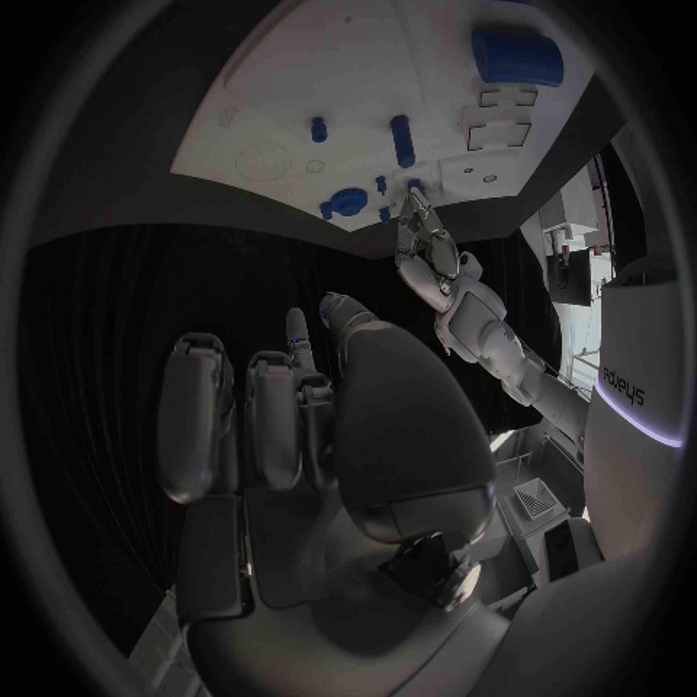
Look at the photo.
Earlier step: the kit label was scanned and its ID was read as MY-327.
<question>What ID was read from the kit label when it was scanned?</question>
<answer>The kit label's ID was read as MY-327.</answer>
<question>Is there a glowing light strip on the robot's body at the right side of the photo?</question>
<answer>Yes, a pale purple light strip glows along the robot's body.</answer>
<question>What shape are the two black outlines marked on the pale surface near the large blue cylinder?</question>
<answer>The two black outlines are rectangular.</answer>
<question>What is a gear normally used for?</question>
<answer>A gear is normally used to pass rotation and force from one part of a machine to another.</answer>
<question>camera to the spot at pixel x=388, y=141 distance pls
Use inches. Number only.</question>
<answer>5.9</answer>
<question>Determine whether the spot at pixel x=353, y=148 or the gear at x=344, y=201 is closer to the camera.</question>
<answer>spot at pixel x=353, y=148</answer>
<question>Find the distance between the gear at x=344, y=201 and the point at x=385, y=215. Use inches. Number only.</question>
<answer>4.2</answer>
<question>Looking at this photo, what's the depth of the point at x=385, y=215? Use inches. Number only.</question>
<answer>13.4</answer>
